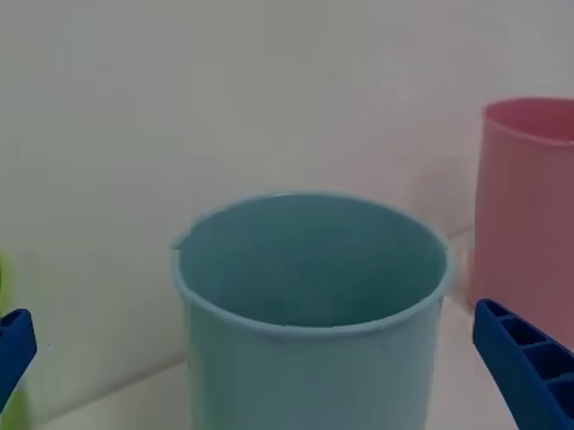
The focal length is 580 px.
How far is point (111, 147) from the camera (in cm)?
48.1
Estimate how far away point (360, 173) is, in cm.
65.0
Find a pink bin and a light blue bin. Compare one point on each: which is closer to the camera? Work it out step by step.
Pink bin: at (543, 215), depth ~ 53.9 cm
Light blue bin: at (306, 392), depth ~ 28.9 cm
Depths: 28.9 < 53.9
Closer: light blue bin
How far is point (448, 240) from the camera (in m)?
0.783
